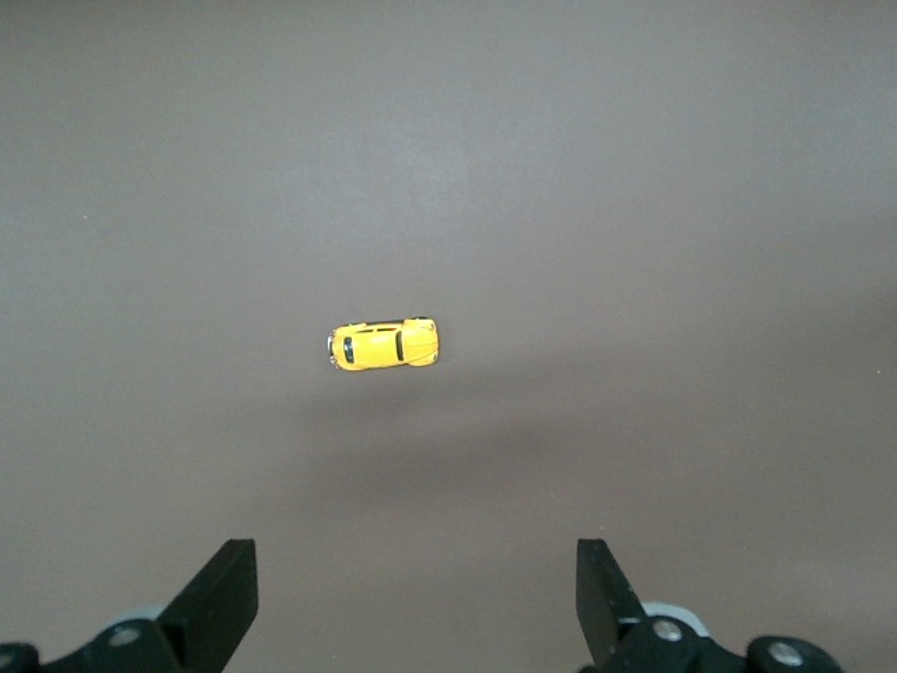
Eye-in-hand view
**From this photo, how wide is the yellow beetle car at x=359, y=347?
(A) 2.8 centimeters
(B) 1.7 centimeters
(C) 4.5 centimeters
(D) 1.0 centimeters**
C

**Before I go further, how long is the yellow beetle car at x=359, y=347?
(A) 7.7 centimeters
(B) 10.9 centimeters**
B

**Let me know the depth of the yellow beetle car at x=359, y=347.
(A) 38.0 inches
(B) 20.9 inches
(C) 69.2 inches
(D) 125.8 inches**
B

